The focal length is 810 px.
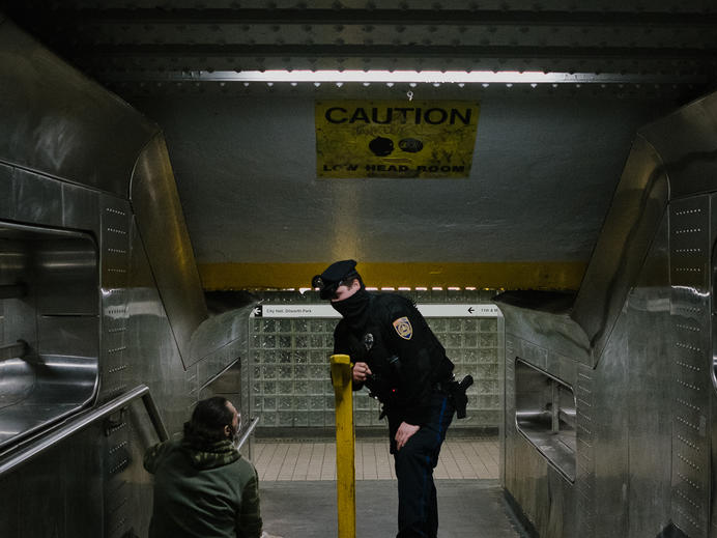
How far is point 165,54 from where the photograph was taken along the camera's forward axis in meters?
3.31

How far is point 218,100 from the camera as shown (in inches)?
160

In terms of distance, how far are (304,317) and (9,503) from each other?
737 cm

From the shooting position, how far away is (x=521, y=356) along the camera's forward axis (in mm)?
6899

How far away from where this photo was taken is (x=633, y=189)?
14.1 ft

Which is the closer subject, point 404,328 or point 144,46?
point 144,46

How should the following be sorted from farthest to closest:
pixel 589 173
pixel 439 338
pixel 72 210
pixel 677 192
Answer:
pixel 439 338, pixel 589 173, pixel 677 192, pixel 72 210

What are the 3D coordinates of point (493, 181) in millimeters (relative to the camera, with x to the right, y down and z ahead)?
(760, -489, 4541)

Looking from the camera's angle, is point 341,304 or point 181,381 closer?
point 341,304

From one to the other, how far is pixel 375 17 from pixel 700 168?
1.58 m

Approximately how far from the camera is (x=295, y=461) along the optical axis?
28.1 ft

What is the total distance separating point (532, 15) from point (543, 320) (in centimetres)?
345

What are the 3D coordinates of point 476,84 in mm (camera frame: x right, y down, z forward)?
(551, -864, 3793)

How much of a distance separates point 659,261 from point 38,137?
2832mm

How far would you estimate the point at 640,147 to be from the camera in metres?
4.15

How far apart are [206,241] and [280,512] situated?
8.74ft

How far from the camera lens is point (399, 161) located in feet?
14.3

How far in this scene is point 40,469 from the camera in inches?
104

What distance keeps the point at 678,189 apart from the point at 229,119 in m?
2.21

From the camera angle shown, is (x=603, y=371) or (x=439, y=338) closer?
(x=603, y=371)

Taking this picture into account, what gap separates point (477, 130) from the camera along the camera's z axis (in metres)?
4.18

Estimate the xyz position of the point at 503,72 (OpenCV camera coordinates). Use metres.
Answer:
(0.64, -0.88, 3.61)

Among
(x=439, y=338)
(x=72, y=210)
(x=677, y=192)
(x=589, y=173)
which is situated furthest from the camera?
(x=439, y=338)
